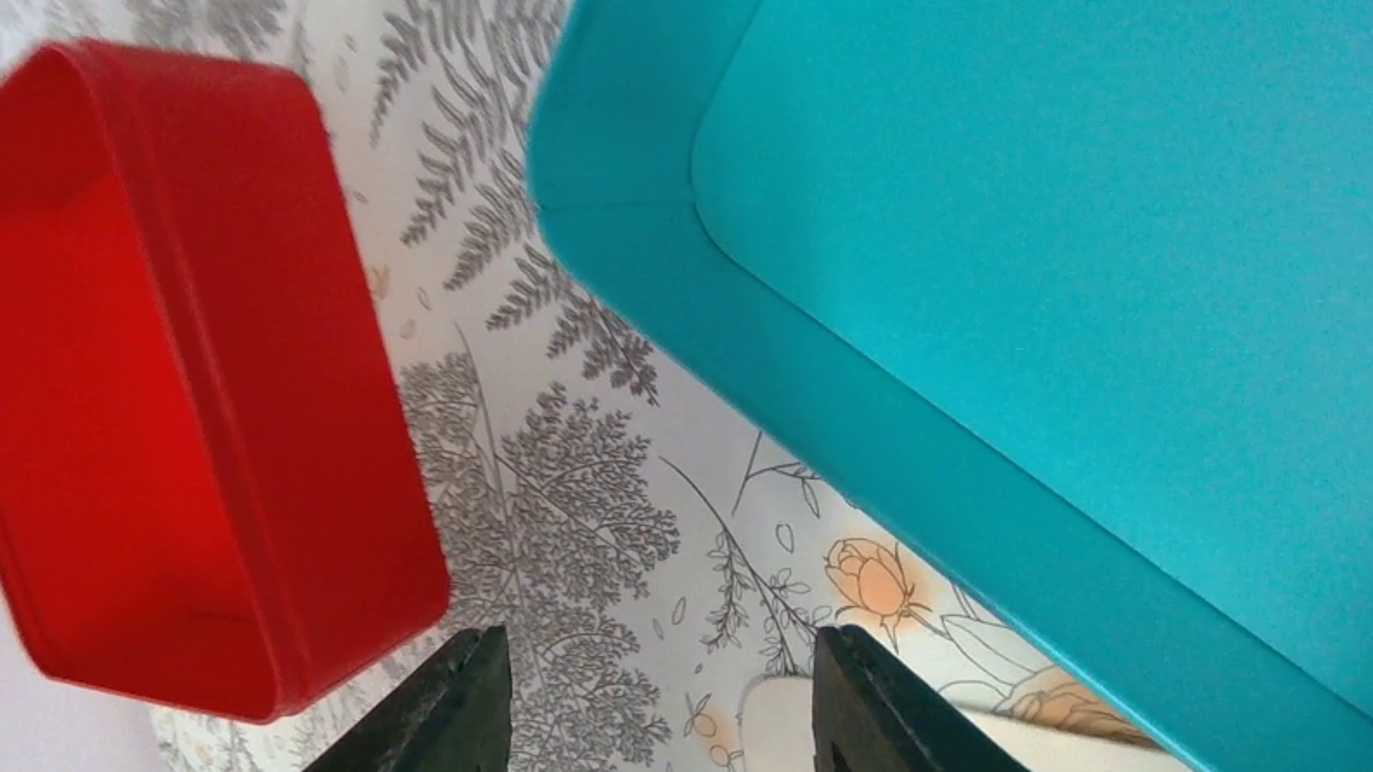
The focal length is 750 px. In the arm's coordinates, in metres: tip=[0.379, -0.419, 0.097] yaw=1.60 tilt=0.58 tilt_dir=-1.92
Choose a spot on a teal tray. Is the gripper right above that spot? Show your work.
Teal tray: pixel (970, 210)
Spot straight below the gripper: (852, 481)
Error right in the image ≈ 0.020 m
Error up in the image ≈ 0.056 m
Image right, in the arm's axes = (cos(yaw), sin(yaw)) = (cos(1.60), sin(1.60)) = (-0.029, 1.000)
Image up, in the arm's axes = (-sin(yaw), cos(yaw)) = (-1.000, -0.029)
Move = error right × image right + error up × image up = 0.020 × (-0.029, 1.000) + 0.056 × (-1.000, -0.029) = (-0.057, 0.018) m
Target = tip + move = (0.379, -0.419) + (-0.057, 0.018) = (0.322, -0.401) m
Length of the move = √((-0.057)² + 0.018²) = 0.060 m
Lined up (within 0.02 m)? 0.060 ≥ 0.02, so no
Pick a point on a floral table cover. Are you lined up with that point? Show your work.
Floral table cover: pixel (660, 547)
Spot straight below the gripper: (852, 481)
Error right in the image ≈ -0.049 m
Error up in the image ≈ -0.027 m
Image right, in the arm's axes = (cos(yaw), sin(yaw)) = (cos(1.60), sin(1.60)) = (-0.029, 1.000)
Image up, in the arm's axes = (-sin(yaw), cos(yaw)) = (-1.000, -0.029)
Move = error right × image right + error up × image up = -0.049 × (-0.029, 1.000) + (-0.027) × (-1.000, -0.029) = (0.028, -0.048) m
Target = tip + move = (0.379, -0.419) + (0.028, -0.048) = (0.407, -0.467) m
Length of the move = √(0.028² + (-0.048)²) = 0.056 m
Lined up (within 0.02 m)? 0.056 ≥ 0.02, so no
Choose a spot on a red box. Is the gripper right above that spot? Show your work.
Red box: pixel (52, 331)
Spot straight below the gripper: (852, 481)
Error right in the image ≈ -0.308 m
Error up in the image ≈ 0.018 m
Image right, in the arm's axes = (cos(yaw), sin(yaw)) = (cos(1.60), sin(1.60)) = (-0.029, 1.000)
Image up, in the arm's axes = (-sin(yaw), cos(yaw)) = (-1.000, -0.029)
Move = error right × image right + error up × image up = -0.308 × (-0.029, 1.000) + 0.018 × (-1.000, -0.029) = (-0.009, -0.309) m
Target = tip + move = (0.379, -0.419) + (-0.009, -0.309) = (0.370, -0.728) m
Length of the move = √((-0.009)² + (-0.309)²) = 0.309 m
Lined up (within 0.02 m)? 0.309 ≥ 0.02, so no
